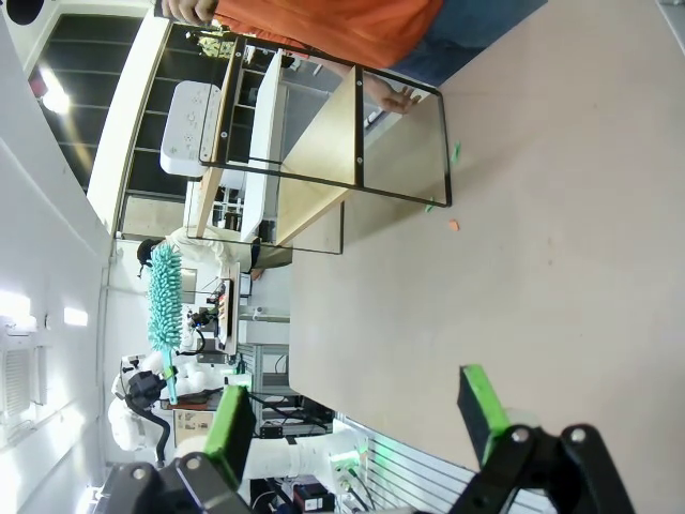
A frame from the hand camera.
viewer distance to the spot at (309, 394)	103 centimetres
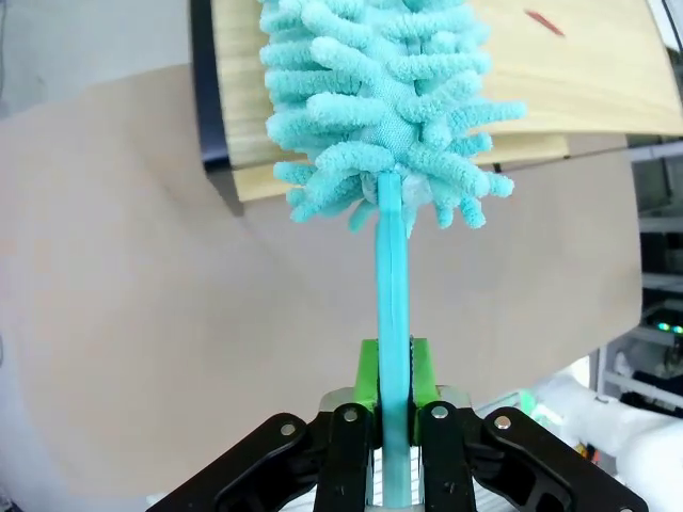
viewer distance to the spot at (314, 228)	51 centimetres
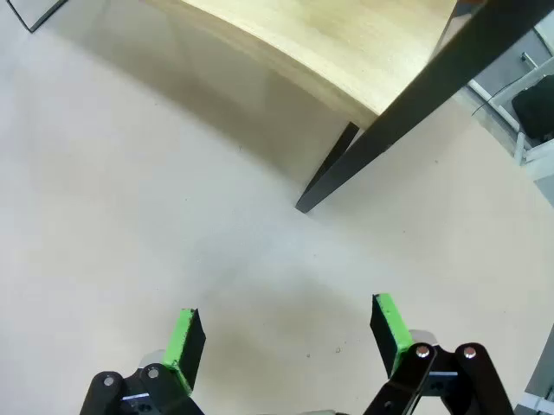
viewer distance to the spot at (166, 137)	25 centimetres
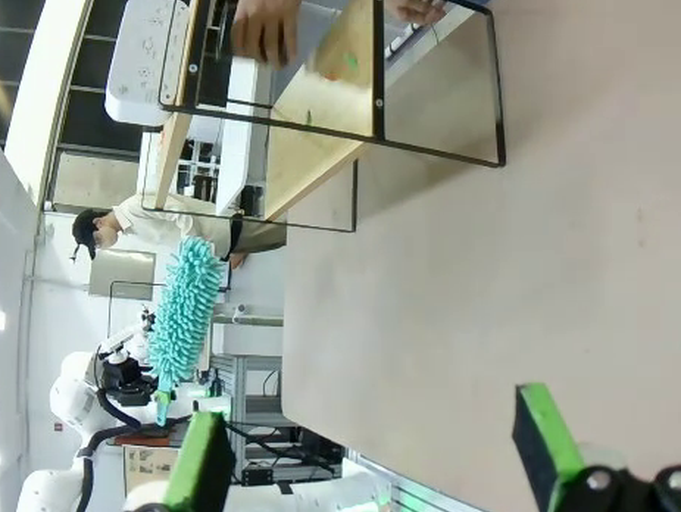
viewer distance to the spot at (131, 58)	45 centimetres
